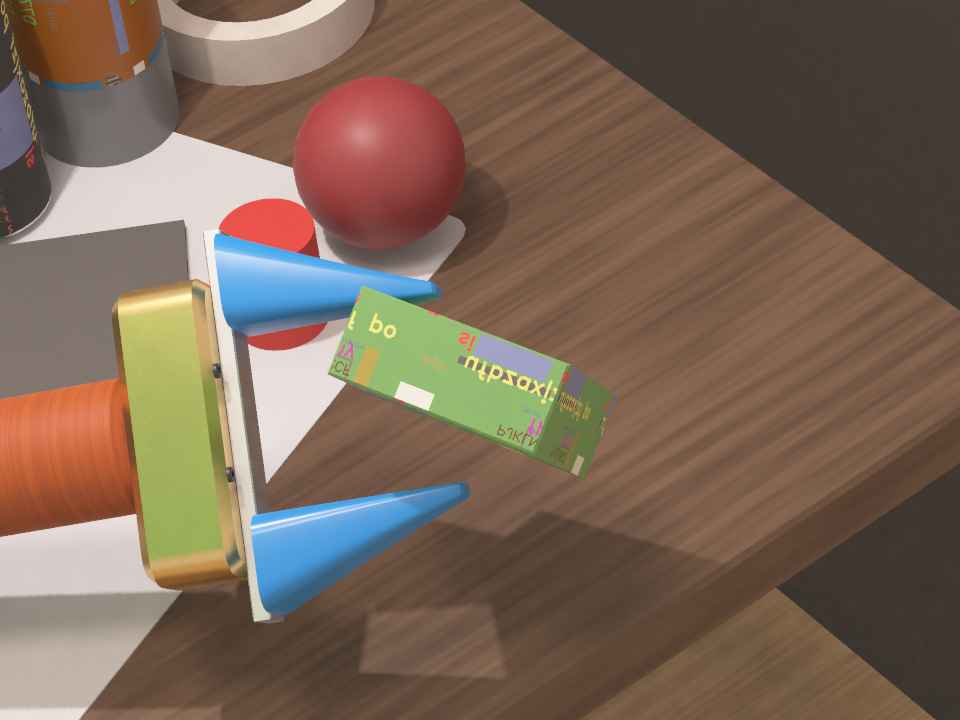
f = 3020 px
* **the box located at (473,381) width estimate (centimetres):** 3.1
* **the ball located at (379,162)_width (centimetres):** 6.5
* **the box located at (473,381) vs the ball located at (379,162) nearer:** box
